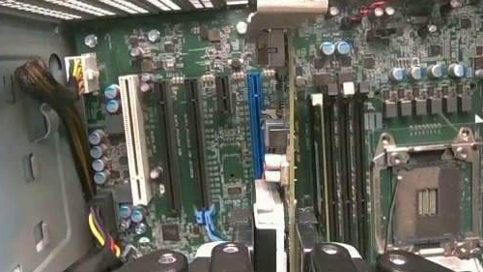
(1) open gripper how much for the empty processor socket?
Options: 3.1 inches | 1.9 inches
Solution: 1.9 inches
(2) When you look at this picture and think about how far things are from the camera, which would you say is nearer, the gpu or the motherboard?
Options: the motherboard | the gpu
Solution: the gpu
